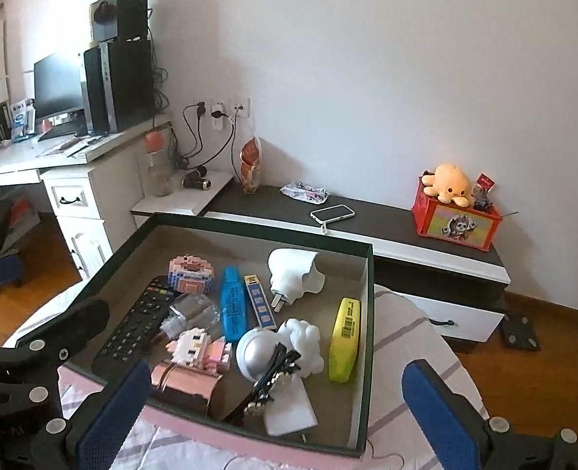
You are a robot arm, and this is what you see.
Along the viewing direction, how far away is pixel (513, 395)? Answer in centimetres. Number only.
86.6
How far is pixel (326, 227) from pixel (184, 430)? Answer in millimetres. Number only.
896
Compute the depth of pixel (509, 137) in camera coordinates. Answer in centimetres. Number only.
94.1
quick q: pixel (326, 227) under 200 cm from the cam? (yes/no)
Yes
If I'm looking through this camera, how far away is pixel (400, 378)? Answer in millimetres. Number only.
242
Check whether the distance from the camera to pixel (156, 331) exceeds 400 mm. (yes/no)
No
